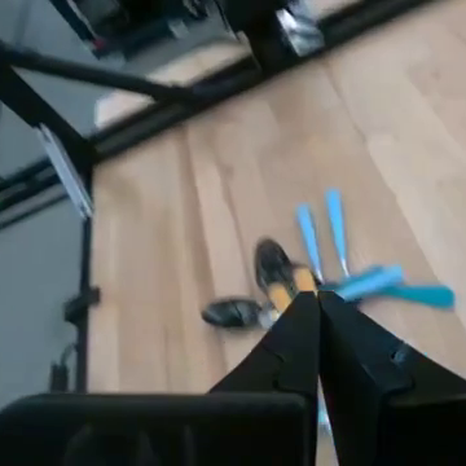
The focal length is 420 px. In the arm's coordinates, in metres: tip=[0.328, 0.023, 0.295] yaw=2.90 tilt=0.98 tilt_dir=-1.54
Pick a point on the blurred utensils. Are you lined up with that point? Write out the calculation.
Blurred utensils: at (310, 280)
Spot straight below the gripper: (424, 444)
Offset right in the image ≈ -0.085 m
Offset up in the image ≈ 0.158 m
Image right, in the arm's axes = (cos(yaw), sin(yaw)) = (cos(2.90), sin(2.90)) = (-0.971, 0.239)
Image up, in the arm's axes = (-sin(yaw), cos(yaw)) = (-0.239, -0.971)
Move = offset right × image right + offset up × image up = -0.085 × (-0.971, 0.239) + 0.158 × (-0.239, -0.971) = (0.045, -0.174) m
New position = tip + move = (0.328, 0.023) + (0.045, -0.174) = (0.373, -0.151) m
Length of the move = √(0.045² + (-0.174)²) = 0.180 m
Lined up (within 0.02 m)? 0.180 ≥ 0.02, so no
